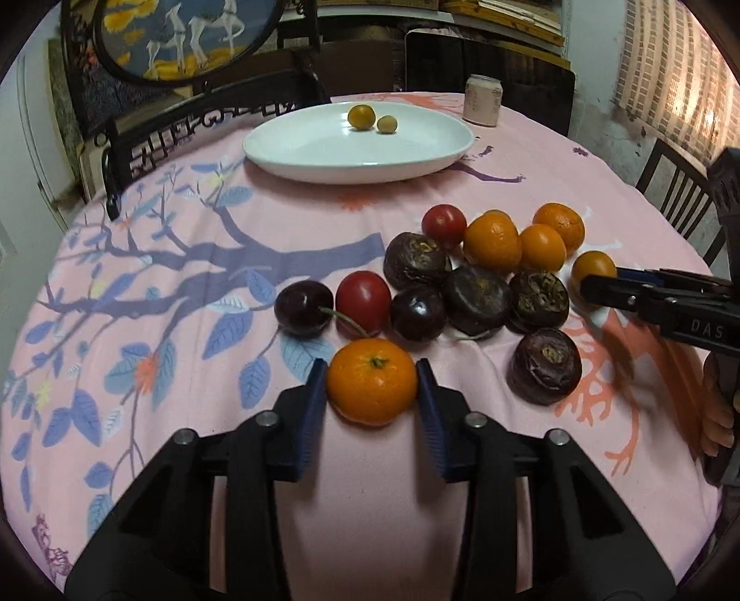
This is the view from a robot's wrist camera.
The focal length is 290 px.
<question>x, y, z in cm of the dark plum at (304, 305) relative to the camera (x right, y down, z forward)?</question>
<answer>(-3.0, 0.6, 12.9)</answer>
